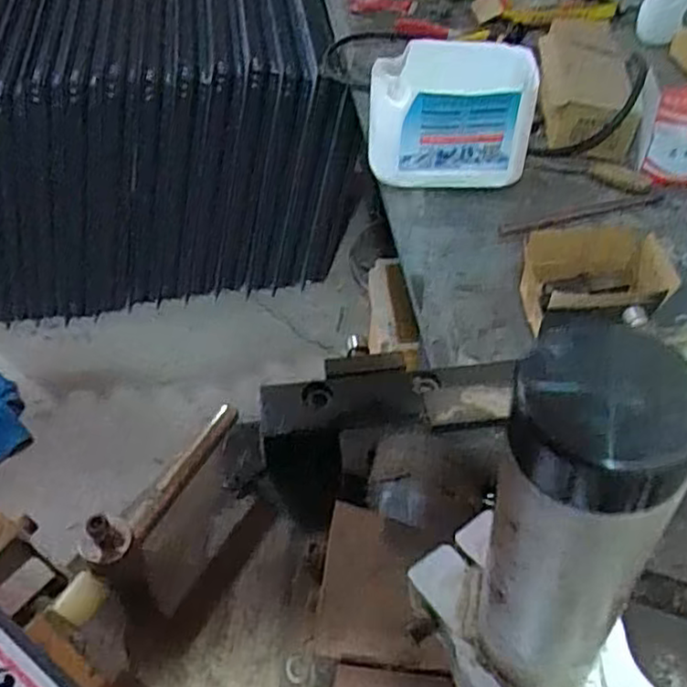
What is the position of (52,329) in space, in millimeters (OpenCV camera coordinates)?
(-741, -36, 1807)

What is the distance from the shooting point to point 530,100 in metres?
0.883

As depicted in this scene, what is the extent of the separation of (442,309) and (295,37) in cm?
93.5

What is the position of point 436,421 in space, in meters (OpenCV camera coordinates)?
(0.062, 0.052, 0.477)

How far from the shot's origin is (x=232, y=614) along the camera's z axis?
447mm

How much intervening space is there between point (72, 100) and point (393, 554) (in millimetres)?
1355

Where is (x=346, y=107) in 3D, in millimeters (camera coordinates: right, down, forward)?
(7, -540, 1622)

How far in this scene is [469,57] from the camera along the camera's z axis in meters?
0.831

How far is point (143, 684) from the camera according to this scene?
42.0 centimetres

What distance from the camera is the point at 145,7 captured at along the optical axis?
5.094ft

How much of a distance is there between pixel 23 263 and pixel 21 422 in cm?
40.9

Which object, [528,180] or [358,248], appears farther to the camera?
[358,248]

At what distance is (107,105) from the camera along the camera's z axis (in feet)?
5.066

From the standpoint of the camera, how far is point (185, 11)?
154.9 cm

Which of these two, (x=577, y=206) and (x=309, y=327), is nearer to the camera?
(x=577, y=206)

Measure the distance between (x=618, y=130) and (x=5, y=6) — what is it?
1.354 metres

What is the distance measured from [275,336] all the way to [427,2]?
87.4 centimetres

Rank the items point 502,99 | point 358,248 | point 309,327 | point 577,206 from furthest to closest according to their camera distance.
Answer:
point 358,248, point 309,327, point 577,206, point 502,99

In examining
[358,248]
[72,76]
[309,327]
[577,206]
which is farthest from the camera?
[358,248]

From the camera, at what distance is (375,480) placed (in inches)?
16.92

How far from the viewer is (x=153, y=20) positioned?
1.545 metres

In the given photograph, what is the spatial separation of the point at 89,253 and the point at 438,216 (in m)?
1.113

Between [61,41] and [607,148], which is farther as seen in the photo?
[61,41]
